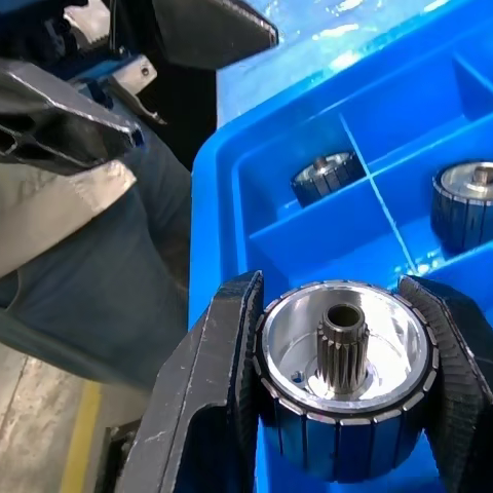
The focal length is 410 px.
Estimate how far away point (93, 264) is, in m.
0.439
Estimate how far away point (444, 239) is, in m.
0.153
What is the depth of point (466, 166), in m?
0.147
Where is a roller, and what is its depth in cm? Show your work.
Position in the image: (345, 385)
Edge pixels: (260, 381), (433, 381)
Span in the image = 433 - 260 = 173 px
Physical span ≈ 3.0 cm
Depth = focal length · physical span / span in the image = 410 · 3.0 / 173 = 7.1 cm
